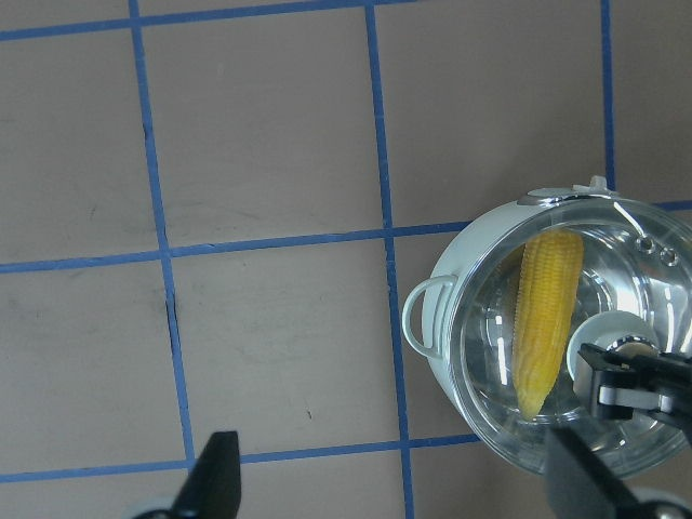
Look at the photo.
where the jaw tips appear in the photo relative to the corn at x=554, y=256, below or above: Below.
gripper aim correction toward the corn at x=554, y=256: 17.0 centimetres right, then 3.1 centimetres up.
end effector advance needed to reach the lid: 31.5 centimetres.
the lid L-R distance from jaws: 25.9 centimetres right.
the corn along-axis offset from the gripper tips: 29.0 centimetres.
